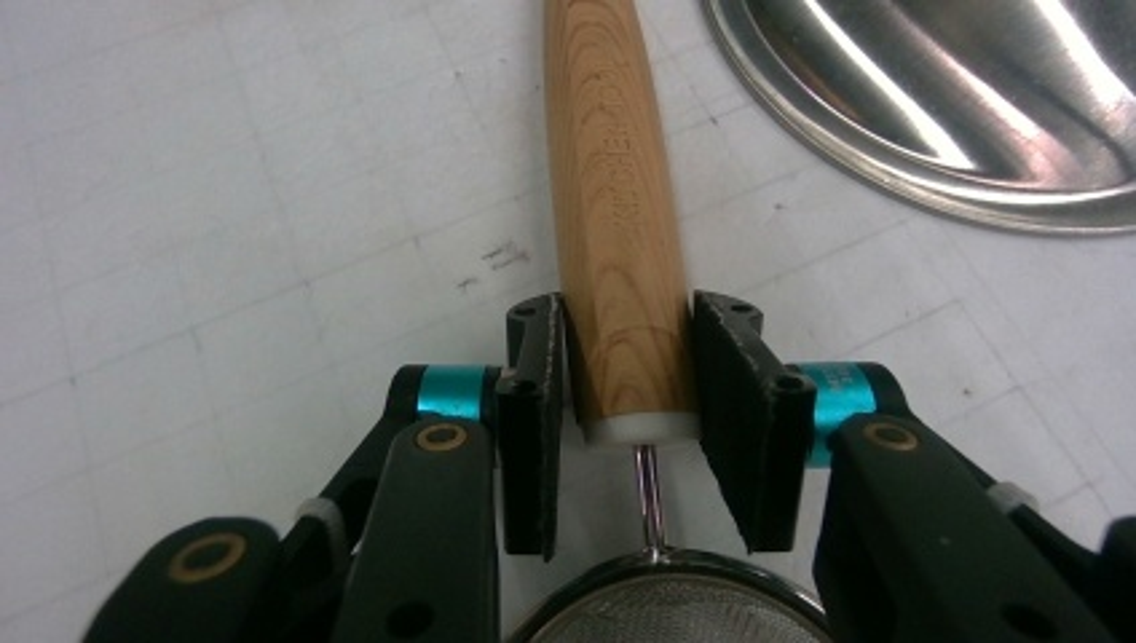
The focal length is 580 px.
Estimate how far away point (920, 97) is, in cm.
12.4
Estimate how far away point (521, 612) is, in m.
0.099
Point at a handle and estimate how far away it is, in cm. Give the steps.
Pixel: (612, 202)
Opposite edges: (557, 227), (674, 213)
Span in the image = √((674 - 557)² + (227 - 213)²) = 118 px
True span ≈ 2.2 cm
Distance = focal length × true span / span in the image = 580 × 2.2 / 118 = 10.8 cm
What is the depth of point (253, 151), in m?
0.130
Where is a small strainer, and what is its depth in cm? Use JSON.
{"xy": [732, 596], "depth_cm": 8.3}
